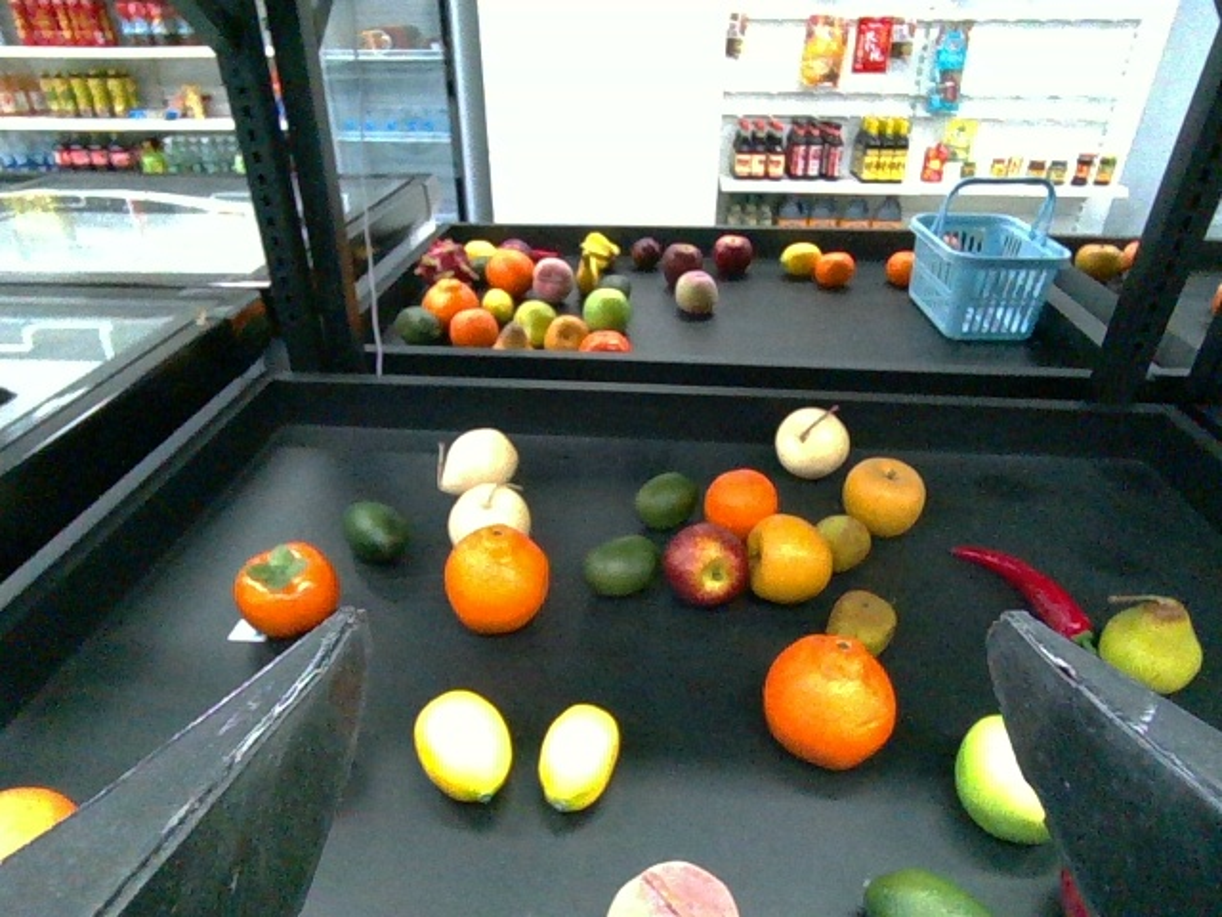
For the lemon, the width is 6cm.
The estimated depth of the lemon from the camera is 55cm.
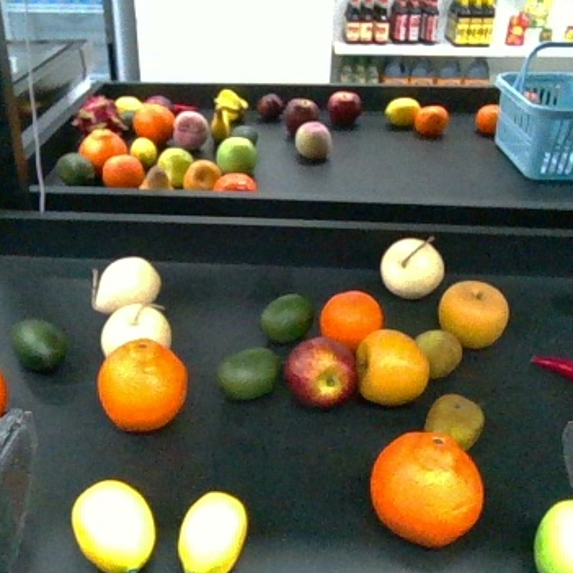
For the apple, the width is 8cm.
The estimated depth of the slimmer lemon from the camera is 55cm.
